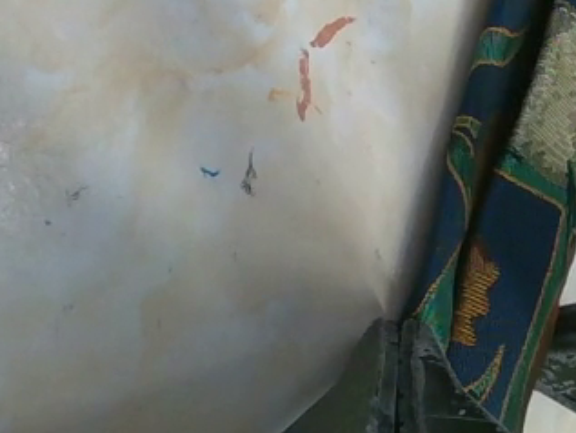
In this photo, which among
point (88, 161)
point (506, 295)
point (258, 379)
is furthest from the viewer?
point (506, 295)

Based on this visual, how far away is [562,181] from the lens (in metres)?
0.165

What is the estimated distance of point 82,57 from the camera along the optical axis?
110 mm

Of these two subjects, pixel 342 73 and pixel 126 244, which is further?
pixel 342 73

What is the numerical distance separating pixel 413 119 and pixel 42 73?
0.245ft

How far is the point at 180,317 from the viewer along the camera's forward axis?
0.402 ft

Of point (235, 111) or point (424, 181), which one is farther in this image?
point (424, 181)

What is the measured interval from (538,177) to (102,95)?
93mm

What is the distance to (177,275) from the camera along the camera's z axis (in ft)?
0.398

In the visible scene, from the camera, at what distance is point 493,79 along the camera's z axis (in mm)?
162

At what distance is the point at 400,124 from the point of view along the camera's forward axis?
0.153m

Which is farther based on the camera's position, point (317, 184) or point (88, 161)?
point (317, 184)

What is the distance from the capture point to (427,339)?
134 mm

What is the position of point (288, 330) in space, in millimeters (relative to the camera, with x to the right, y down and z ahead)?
(0, 20, 137)

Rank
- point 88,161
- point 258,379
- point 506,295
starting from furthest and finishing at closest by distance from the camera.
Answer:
point 506,295, point 258,379, point 88,161

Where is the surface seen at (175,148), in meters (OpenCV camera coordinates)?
(-0.016, -0.010, 0.120)

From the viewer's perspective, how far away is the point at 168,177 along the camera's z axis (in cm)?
11.9

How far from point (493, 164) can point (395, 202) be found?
2.4 centimetres

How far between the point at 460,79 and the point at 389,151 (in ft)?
0.090

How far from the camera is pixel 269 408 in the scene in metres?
0.135

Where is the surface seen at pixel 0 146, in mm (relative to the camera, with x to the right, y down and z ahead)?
(-35, -9, 103)

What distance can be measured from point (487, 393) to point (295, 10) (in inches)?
3.23
